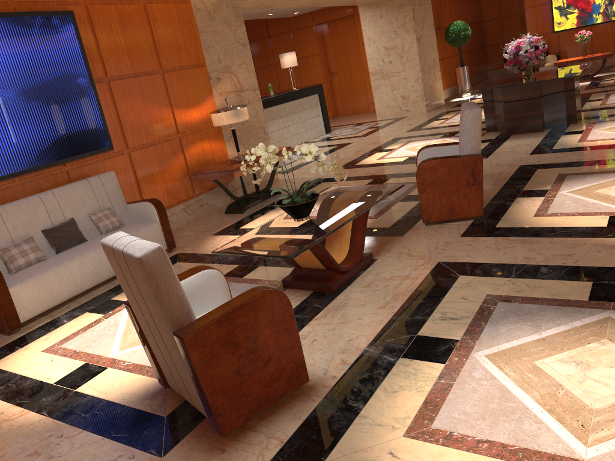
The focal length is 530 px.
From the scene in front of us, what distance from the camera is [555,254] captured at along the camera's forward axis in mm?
3635

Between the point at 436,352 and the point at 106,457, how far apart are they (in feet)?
5.55

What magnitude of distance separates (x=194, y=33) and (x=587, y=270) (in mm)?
5490

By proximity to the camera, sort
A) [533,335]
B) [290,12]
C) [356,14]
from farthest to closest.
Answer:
[356,14] → [290,12] → [533,335]

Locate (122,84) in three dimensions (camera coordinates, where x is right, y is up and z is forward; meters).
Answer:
(-2.07, 1.40, 5.97)

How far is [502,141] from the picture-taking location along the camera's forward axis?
7631mm

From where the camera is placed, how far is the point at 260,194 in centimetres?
691

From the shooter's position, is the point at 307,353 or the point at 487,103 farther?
the point at 487,103

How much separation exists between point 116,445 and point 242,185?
4228 millimetres

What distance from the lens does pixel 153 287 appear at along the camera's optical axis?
2248 millimetres

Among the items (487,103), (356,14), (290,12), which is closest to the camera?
(487,103)

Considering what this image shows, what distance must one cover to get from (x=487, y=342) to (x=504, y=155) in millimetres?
4518

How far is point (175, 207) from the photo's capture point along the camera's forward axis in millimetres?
6618

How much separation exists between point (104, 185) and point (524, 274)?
4050mm

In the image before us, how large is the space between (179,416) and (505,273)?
7.26ft

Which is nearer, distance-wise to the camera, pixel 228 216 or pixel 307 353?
pixel 307 353

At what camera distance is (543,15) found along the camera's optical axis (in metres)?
14.8

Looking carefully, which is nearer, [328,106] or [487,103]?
[487,103]

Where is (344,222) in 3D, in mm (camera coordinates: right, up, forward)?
(254, -91, 3656)

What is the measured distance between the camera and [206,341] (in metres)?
2.31

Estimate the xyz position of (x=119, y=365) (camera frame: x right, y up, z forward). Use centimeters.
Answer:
(-119, -99, 336)

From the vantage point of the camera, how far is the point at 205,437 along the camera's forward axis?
2.49m

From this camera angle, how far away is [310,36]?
1507 centimetres
